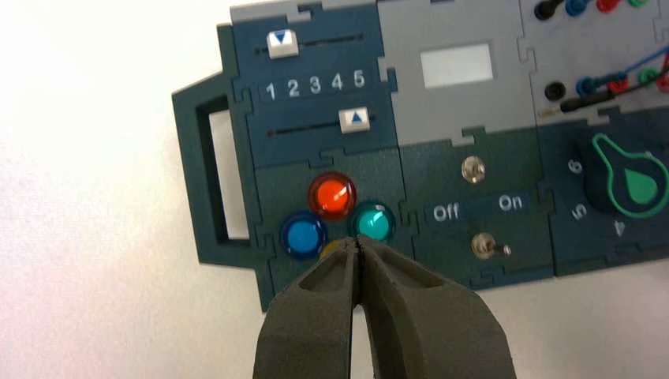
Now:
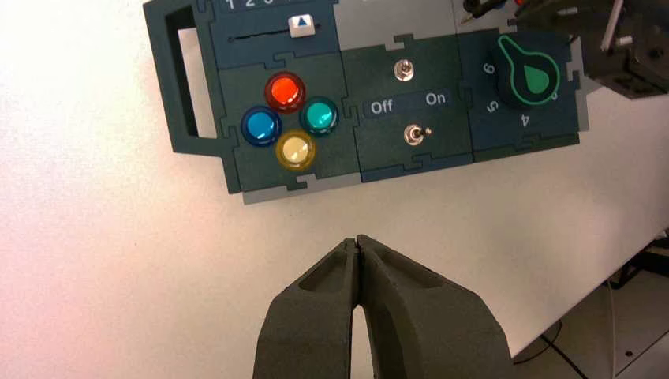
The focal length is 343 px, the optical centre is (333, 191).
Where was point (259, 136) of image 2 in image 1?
[300, 247]
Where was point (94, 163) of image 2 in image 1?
[110, 248]
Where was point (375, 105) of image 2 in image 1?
[439, 210]
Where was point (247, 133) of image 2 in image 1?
[286, 243]
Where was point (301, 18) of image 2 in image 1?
[356, 113]
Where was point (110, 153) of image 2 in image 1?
[128, 238]
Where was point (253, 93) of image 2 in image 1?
[294, 196]
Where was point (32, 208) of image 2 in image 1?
[40, 298]
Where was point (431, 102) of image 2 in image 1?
[505, 206]
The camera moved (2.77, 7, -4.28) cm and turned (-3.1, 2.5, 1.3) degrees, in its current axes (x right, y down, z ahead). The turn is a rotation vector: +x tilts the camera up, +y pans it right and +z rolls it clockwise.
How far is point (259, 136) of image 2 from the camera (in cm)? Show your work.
Same point in image 1: (300, 247)
Lens distortion: small
Corrected for the turn = (300, 247) rotated by (3.1, -2.5, -1.3) degrees = (286, 229)
Shift in y = 229 - 136 = 93 px
Pixels from centre = 229 - 191 = 38 px
Depth = (focal length * move down - pixels from centre * move ahead) / shift = (343 * 7 - 38 * (-4.28)) / 93 = (2401 - (-162.64)) / 93 = 2563.64 / 93 = 27.6 cm
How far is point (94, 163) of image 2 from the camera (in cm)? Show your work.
Same point in image 1: (110, 248)
Lens distortion: small
Corrected for the turn = (110, 248) rotated by (3.1, -2.5, -1.3) degrees = (91, 236)
Shift in y = 236 - 163 = 73 px
Pixels from centre = 236 - 191 = 45 px
Depth = (focal length * move down - pixels from centre * move ahead) / shift = (343 * 7 - 45 * (-4.28)) / 73 = (2401 - (-192.6)) / 73 = 2593.6 / 73 = 35.5 cm
